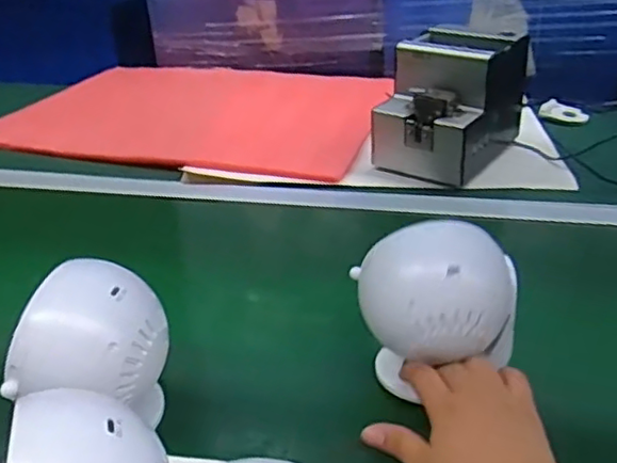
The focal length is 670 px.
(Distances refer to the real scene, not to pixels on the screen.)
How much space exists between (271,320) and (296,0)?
0.67 metres

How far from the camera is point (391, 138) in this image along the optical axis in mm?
817

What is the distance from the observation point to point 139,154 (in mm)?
922

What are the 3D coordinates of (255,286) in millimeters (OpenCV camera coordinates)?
(-115, 118, 1447)

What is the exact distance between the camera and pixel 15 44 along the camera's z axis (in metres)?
2.31

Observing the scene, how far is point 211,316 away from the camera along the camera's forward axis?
58.36 inches

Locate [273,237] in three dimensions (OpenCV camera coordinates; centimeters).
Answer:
(-7.4, 1.2, 142.1)

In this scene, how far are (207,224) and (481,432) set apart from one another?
1.08m

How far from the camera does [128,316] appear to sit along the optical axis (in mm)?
425

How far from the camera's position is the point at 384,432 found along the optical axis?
441 mm

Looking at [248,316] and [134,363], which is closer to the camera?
[134,363]

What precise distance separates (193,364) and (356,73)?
74.9cm

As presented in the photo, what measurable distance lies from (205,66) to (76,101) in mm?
250

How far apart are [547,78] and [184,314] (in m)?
0.89

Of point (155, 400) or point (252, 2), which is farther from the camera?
point (252, 2)

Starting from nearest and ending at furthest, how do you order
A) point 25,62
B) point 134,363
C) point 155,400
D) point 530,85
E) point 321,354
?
point 134,363
point 155,400
point 530,85
point 321,354
point 25,62

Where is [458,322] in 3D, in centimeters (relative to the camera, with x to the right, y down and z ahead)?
(10.0, 6.1, 44.1)

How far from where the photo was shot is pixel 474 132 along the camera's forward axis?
0.79m

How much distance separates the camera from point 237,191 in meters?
0.81

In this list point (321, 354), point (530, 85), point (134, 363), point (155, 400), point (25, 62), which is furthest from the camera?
point (25, 62)

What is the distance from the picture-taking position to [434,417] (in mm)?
428

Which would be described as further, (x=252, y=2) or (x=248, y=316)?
(x=248, y=316)

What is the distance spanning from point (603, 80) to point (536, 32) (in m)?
0.14
